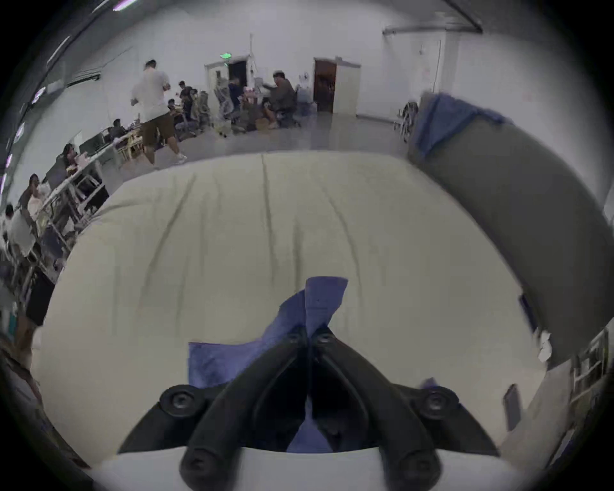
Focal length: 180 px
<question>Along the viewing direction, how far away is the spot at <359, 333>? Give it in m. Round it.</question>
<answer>~0.33 m</answer>
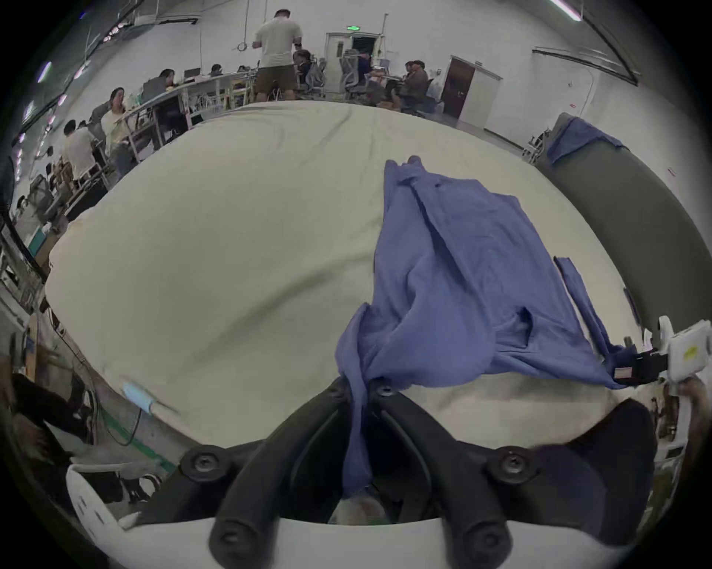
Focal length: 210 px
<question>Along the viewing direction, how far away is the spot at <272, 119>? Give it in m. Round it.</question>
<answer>~0.59 m</answer>
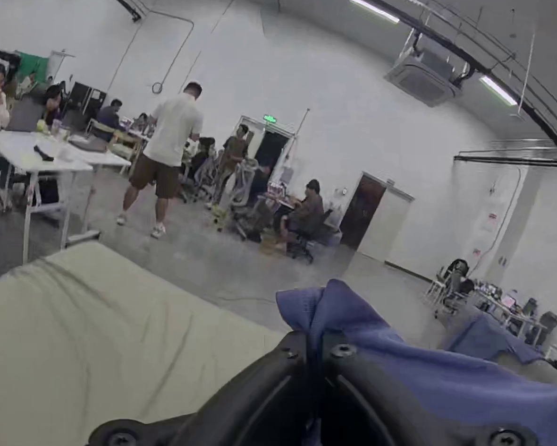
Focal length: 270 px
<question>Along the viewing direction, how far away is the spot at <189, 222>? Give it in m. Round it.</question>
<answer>~3.88 m</answer>
